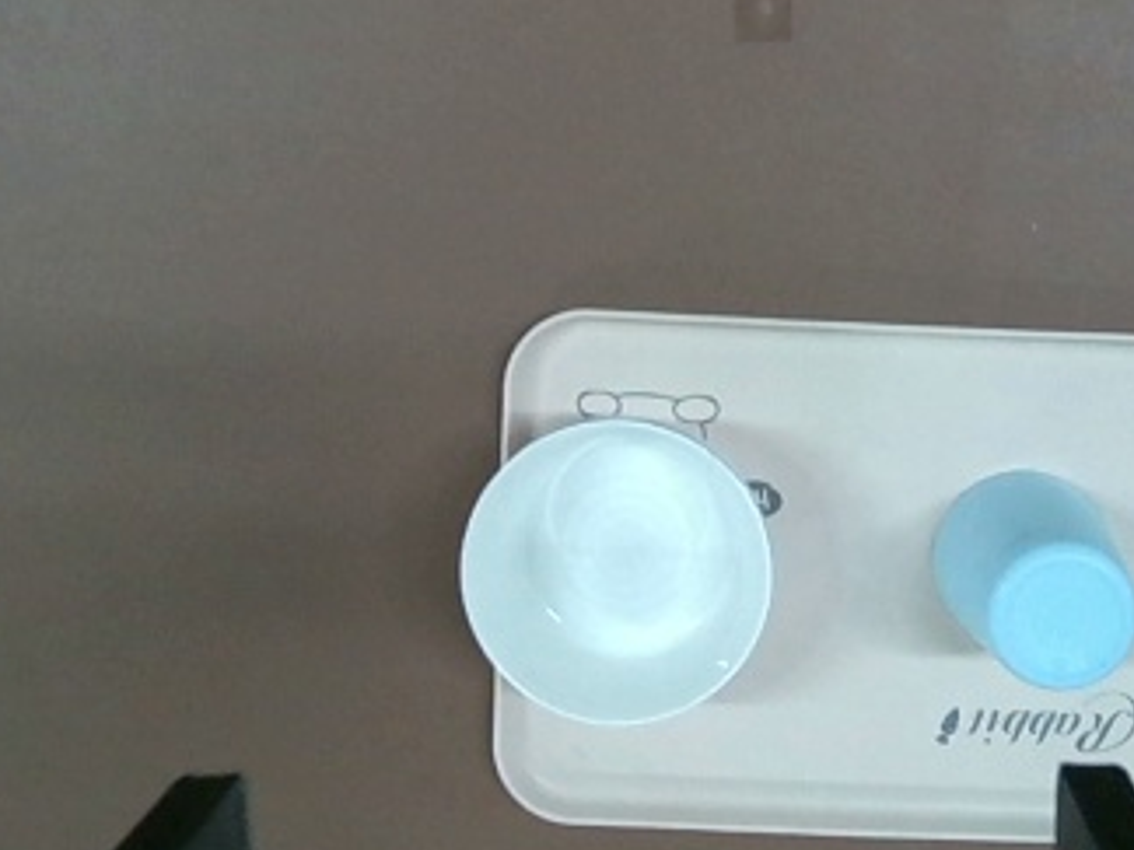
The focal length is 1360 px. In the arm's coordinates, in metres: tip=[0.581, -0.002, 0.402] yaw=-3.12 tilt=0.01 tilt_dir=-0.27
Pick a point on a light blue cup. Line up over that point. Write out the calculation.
Light blue cup: at (1034, 578)
Spot straight below the gripper: (730, 346)
Error right in the picture ≈ 0.111 m
Error up in the picture ≈ -0.075 m
Picture right, in the arm's axes = (cos(yaw), sin(yaw)) = (cos(-3.12), sin(-3.12)) = (-1.000, -0.022)
Picture up, in the arm's axes = (-sin(yaw), cos(yaw)) = (0.022, -1.000)
Move = error right × picture right + error up × picture up = 0.111 × (-1.000, -0.022) + (-0.075) × (0.022, -1.000) = (-0.113, 0.073) m
New position = tip + move = (0.581, -0.002) + (-0.113, 0.073) = (0.468, 0.071) m
Distance to move = √((-0.113)² + 0.073²) = 0.135 m
Lined up before moving (within 0.02 m)? 0.135 ≥ 0.02, so no
